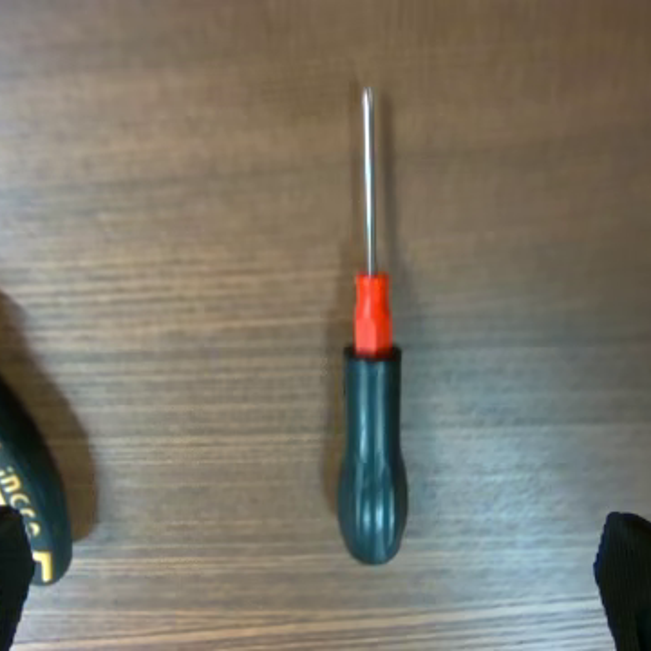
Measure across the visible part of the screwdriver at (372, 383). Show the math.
Real size ≈ 14.8 cm
Endpoints: (372, 89), (372, 563)
Size in the image = 563 - 89 = 474 px
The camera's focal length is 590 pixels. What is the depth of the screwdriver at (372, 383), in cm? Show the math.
Distance = focal length × real size / size in the image = 590 × 14.8 / 474 = 18.4 cm
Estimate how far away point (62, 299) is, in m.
0.180
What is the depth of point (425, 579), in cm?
22.1
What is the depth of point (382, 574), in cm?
21.9
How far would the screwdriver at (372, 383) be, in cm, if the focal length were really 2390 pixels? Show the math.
Distance = focal length × real size / size in the image = 2390 × 14.8 / 474 = 74.6 cm
